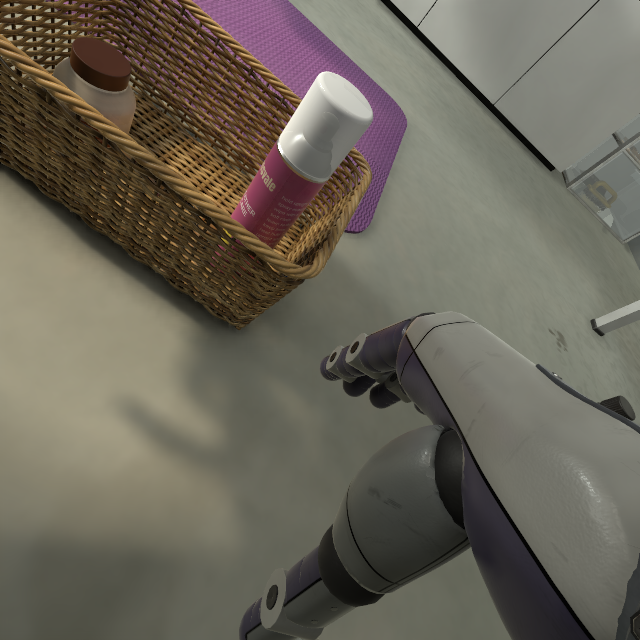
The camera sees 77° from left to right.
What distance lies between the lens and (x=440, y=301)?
26.60 inches

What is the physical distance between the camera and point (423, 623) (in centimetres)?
37.7

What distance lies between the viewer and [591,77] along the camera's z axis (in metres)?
1.40

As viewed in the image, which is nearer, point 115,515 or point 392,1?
point 115,515

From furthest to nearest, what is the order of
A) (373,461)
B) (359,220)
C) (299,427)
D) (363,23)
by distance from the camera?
(363,23), (359,220), (299,427), (373,461)

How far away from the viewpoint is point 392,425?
477mm

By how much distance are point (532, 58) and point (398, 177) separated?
104.4 cm

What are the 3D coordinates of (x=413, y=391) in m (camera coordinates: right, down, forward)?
(0.028, 0.021, 0.120)

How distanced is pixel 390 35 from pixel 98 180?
1.34 m

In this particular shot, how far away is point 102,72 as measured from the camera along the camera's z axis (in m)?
0.36

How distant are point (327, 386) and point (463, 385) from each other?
0.36 meters

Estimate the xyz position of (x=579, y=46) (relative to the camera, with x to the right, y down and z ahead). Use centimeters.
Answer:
(87.4, -92.1, 135.6)

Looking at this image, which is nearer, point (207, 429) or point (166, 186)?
point (166, 186)

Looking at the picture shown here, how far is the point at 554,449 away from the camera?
72 millimetres

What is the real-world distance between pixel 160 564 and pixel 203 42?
20.10 inches

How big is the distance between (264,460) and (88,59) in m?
0.40

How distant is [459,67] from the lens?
1.49 m

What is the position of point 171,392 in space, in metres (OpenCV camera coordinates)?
(-0.129, 0.063, 0.349)

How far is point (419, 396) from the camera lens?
117mm

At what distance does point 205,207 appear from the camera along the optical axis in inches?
11.78

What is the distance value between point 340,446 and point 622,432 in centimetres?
36.6

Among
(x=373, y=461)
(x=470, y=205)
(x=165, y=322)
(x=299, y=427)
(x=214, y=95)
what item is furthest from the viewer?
(x=470, y=205)

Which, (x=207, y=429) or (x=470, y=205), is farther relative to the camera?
(x=470, y=205)
